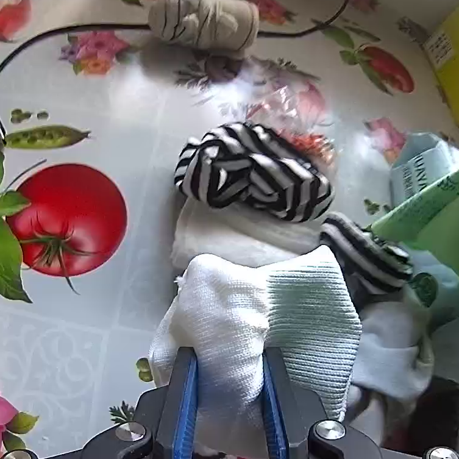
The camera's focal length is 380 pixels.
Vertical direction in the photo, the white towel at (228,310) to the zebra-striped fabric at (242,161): up.
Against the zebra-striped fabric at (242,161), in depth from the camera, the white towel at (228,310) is closer.
